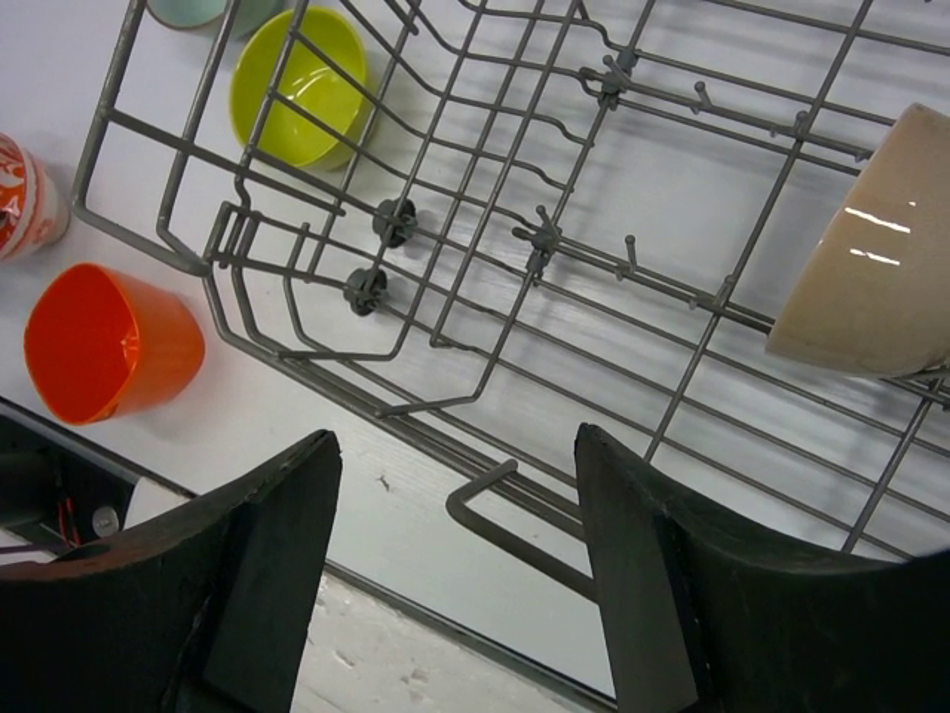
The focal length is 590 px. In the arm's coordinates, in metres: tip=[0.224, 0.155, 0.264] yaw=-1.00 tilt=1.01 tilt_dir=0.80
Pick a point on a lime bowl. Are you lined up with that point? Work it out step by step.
Lime bowl: pixel (297, 83)
Where the gripper would land if lowered vertically: (602, 422)
Offset right in the image ≈ -0.216 m
Offset up in the image ≈ 0.259 m
Image right, in the arm's axes = (cos(yaw), sin(yaw)) = (cos(-1.00), sin(-1.00)) = (0.540, -0.841)
Image up, in the arm's axes = (-sin(yaw), cos(yaw)) = (0.841, 0.540)
Move = offset right × image right + offset up × image up = -0.216 × (0.540, -0.841) + 0.259 × (0.841, 0.540) = (0.101, 0.322) m
Target = tip + move = (0.224, 0.155) + (0.101, 0.322) = (0.325, 0.477) m
Length of the move = √(0.101² + 0.322²) = 0.337 m
Lined up (within 0.02 m)? 0.337 ≥ 0.02, so no
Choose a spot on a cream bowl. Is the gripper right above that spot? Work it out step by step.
Cream bowl: pixel (878, 238)
Where the gripper would land if lowered vertically: (602, 422)
Offset right in the image ≈ 0.120 m
Offset up in the image ≈ 0.065 m
Image right, in the arm's axes = (cos(yaw), sin(yaw)) = (cos(-1.00), sin(-1.00)) = (0.540, -0.841)
Image up, in the arm's axes = (-sin(yaw), cos(yaw)) = (0.841, 0.540)
Move = offset right × image right + offset up × image up = 0.120 × (0.540, -0.841) + 0.065 × (0.841, 0.540) = (0.119, -0.066) m
Target = tip + move = (0.224, 0.155) + (0.119, -0.066) = (0.343, 0.089) m
Length of the move = √(0.119² + (-0.066)²) = 0.136 m
Lined up (within 0.02 m)? 0.136 ≥ 0.02, so no
